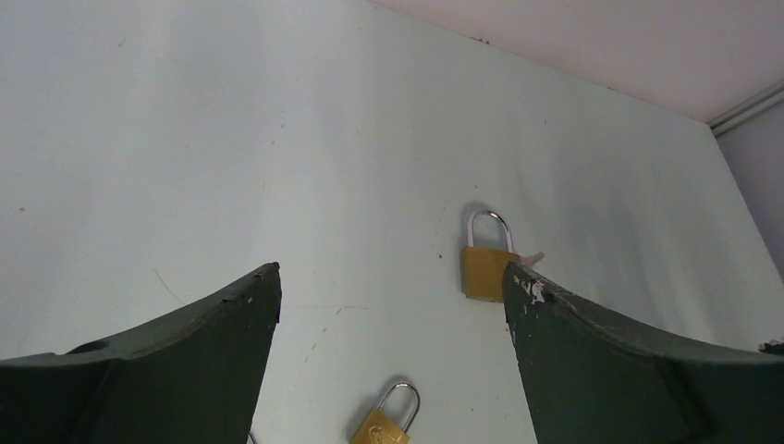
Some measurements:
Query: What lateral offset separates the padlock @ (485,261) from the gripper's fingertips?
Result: Right by 3.6 inches
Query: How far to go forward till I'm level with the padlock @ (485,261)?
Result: 5.5 inches
